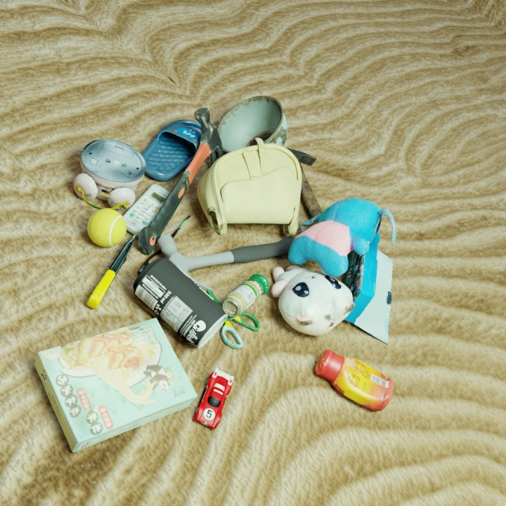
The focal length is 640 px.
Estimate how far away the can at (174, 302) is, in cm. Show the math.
Opposite edges: (141, 269), (216, 333)
True span ~ 15.9 cm
Span in pixels = sqrt((216 - 141)**2 + (333 - 269)**2) = 99 px
Depth = focal length * true span / span in pixels = 640 * 15.9 / 99 = 102.8 cm
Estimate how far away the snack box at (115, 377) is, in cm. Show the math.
Opposite edges: (50, 404), (175, 353)
True span ~ 19.4 cm
Span in pixels = sqrt((175 - 50)**2 + (404 - 353)**2) = 135 px
Depth = focal length * true span / span in pixels = 640 * 19.4 / 135 = 92.0 cm
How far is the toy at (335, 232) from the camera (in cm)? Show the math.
Opposite edges: (298, 264), (386, 209)
True span ~ 19.3 cm
Span in pixels = sqrt((386 - 298)**2 + (264 - 209)**2) = 104 px
Depth = focal length * true span / span in pixels = 640 * 19.3 / 104 = 118.8 cm
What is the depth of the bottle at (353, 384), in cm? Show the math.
Opposite edges: (318, 358), (389, 400)
True span ~ 14.2 cm
Span in pixels = sqrt((389 - 318)**2 + (400 - 358)**2) = 82 px
Depth = focal length * true span / span in pixels = 640 * 14.2 / 82 = 110.8 cm
